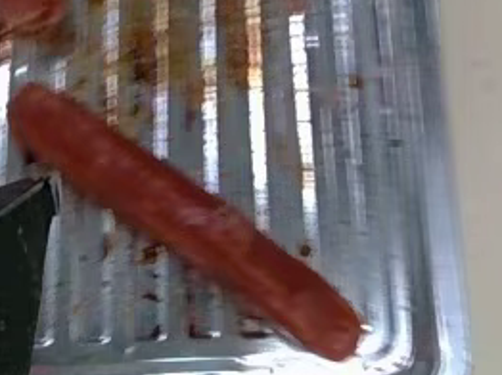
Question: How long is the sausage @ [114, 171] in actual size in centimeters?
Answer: 9.5 cm

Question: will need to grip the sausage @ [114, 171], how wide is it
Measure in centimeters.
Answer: 1.5 cm

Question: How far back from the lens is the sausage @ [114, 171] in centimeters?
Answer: 16.6 cm

